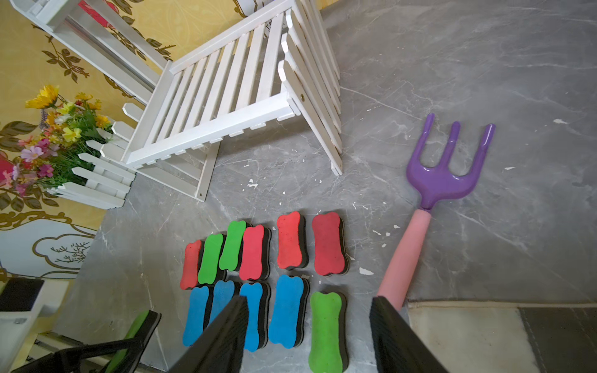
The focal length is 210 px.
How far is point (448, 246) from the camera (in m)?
0.221
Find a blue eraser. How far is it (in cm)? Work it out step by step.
Location: (284, 325)
Edges: (273, 309), (304, 314)
Span in pixels = sqrt((304 - 273)^2 + (314 - 309)^2) = 31 px
True span ≈ 3.7 cm
Distance from the camera = focal length * true span / span in pixels = 210 * 3.7 / 31 = 25.1 cm
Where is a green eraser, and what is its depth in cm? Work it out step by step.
Location: (328, 356)
Edges: (311, 332), (344, 332)
Span in pixels = 344 - 311 = 33 px
True span ≈ 3.4 cm
Distance from the camera = focal length * true span / span in pixels = 210 * 3.4 / 33 = 21.6 cm
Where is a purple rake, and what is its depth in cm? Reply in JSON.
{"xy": [438, 185], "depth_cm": 23.7}
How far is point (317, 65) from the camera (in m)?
0.259
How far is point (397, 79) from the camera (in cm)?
33.2
